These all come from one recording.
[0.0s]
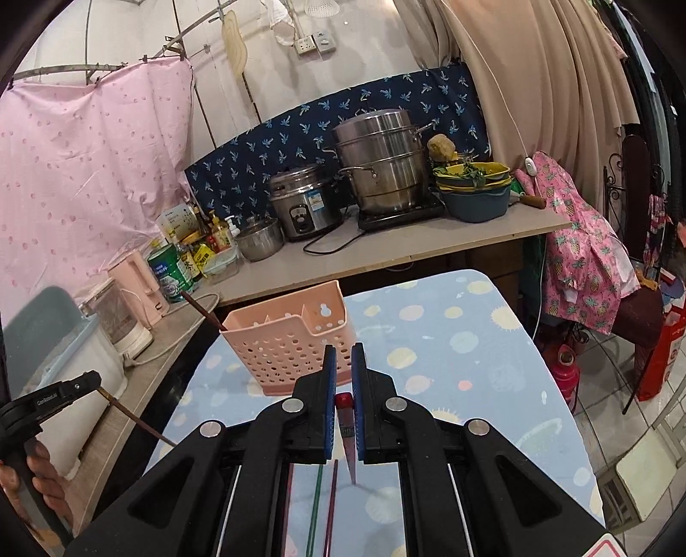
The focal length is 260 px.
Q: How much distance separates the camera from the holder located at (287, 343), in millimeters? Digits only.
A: 360
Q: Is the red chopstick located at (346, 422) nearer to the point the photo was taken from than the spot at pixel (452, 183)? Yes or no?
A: yes
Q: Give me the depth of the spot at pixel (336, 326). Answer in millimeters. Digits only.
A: 420
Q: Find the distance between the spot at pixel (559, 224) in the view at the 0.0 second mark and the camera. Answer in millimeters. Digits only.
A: 536
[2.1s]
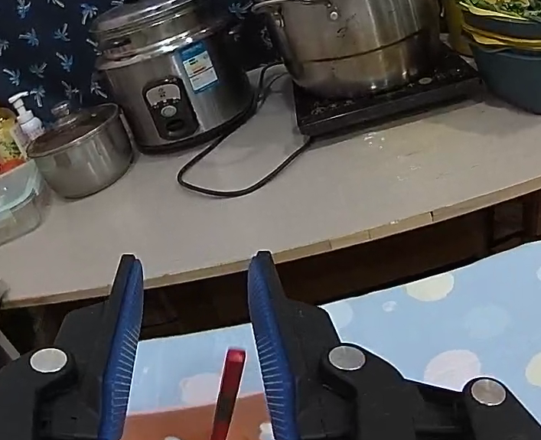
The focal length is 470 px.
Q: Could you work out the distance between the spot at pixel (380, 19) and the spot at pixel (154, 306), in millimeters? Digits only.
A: 484
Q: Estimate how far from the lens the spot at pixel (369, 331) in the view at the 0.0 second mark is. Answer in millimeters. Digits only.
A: 488
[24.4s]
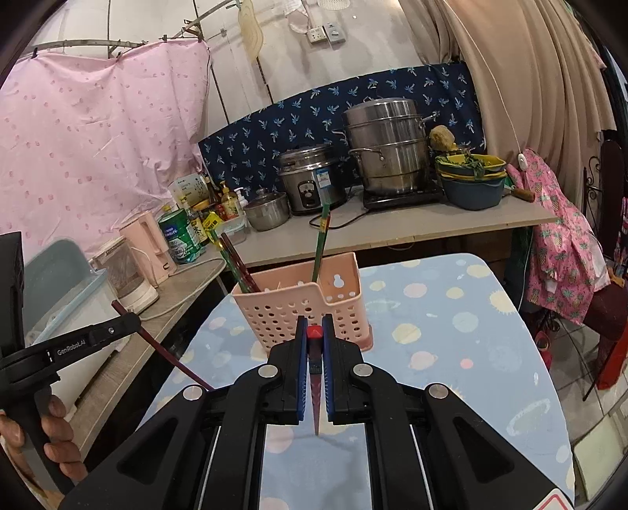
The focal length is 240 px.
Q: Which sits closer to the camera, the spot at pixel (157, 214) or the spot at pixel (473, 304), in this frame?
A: spot at pixel (473, 304)
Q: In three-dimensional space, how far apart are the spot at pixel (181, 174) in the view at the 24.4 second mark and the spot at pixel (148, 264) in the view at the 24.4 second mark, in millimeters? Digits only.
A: 653
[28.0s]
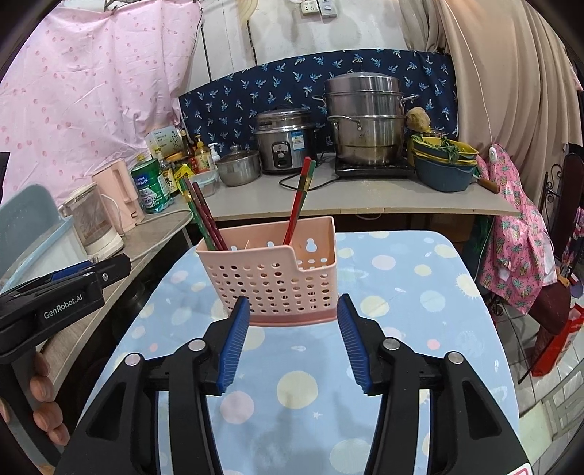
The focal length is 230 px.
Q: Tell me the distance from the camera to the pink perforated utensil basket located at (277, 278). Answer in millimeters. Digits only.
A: 290
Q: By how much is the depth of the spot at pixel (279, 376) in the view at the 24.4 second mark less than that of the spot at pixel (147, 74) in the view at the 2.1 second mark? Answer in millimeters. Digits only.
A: 652
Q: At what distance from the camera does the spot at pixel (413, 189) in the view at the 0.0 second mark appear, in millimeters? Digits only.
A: 778
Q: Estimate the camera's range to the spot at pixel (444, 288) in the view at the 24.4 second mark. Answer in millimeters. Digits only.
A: 428
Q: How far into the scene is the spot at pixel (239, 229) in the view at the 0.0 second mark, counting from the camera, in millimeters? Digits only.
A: 1323
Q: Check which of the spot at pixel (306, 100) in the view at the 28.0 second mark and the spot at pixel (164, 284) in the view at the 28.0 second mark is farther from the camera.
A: spot at pixel (306, 100) in the view at the 28.0 second mark
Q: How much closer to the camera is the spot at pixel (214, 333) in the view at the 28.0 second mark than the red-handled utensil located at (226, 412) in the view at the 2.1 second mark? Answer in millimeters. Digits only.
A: 120
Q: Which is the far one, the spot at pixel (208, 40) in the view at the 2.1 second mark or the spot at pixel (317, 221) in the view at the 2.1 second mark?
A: spot at pixel (208, 40) in the view at the 2.1 second mark
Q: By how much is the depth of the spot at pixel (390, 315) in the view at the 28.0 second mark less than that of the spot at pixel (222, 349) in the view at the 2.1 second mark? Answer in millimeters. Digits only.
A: 157
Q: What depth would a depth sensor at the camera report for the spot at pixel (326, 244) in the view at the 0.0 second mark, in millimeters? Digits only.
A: 875
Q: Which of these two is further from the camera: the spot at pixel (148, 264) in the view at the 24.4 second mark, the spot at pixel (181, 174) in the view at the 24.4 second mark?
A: spot at pixel (181, 174) in the view at the 24.4 second mark
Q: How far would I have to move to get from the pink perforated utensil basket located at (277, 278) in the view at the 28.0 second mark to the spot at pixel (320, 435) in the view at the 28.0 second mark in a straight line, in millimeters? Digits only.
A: 208
